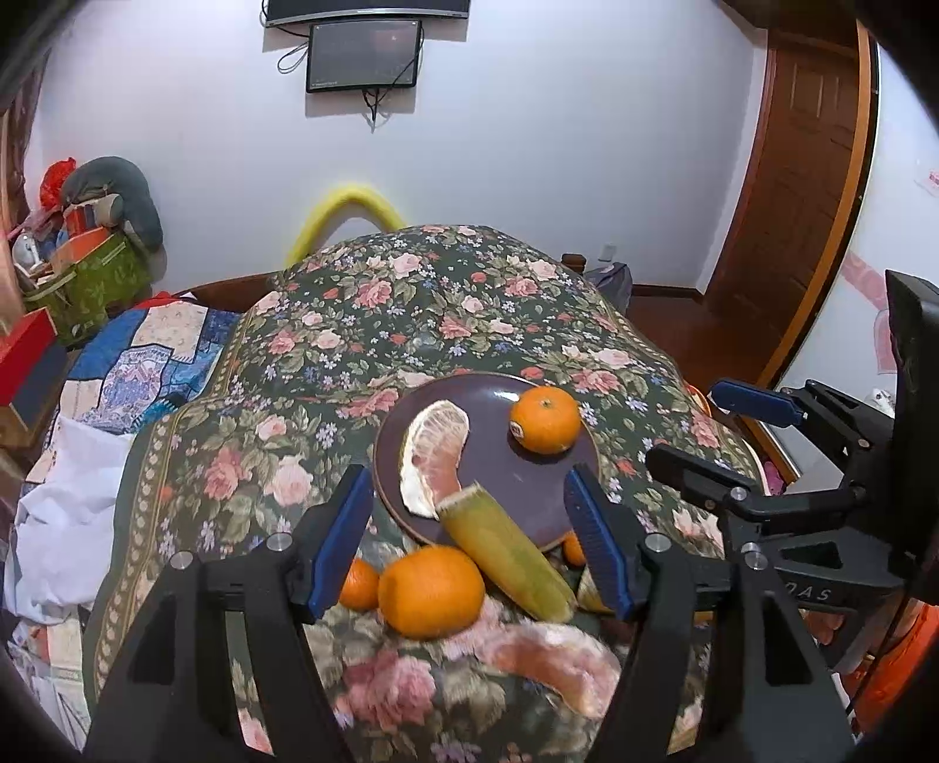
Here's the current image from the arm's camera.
Q: I need the width of the peeled pomelo segment at 438,433. (Unit: meters)
A: About 0.049 m across.
Q: Which of the peeled pomelo segment at 438,433 and the yellow foam arch at 350,194 is at the greater distance from the camera?
A: It would be the yellow foam arch.
